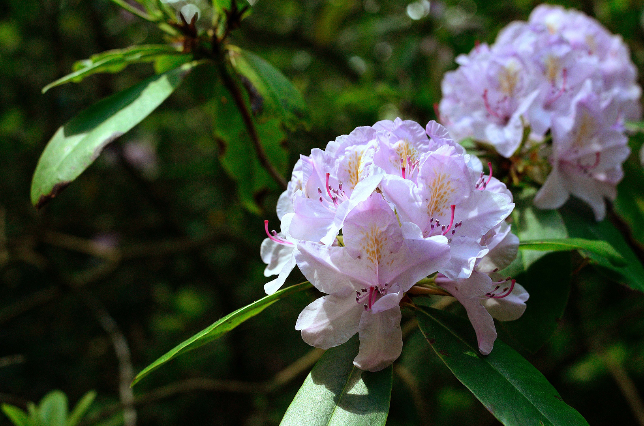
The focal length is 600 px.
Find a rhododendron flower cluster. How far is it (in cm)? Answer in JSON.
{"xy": [392, 236], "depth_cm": 27.7}
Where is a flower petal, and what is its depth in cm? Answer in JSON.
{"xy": [476, 318], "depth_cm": 29.7}
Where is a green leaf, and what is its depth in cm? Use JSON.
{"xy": [221, 327], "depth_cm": 29.4}
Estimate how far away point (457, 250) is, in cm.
28.4
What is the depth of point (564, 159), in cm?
41.8
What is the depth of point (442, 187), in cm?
29.7
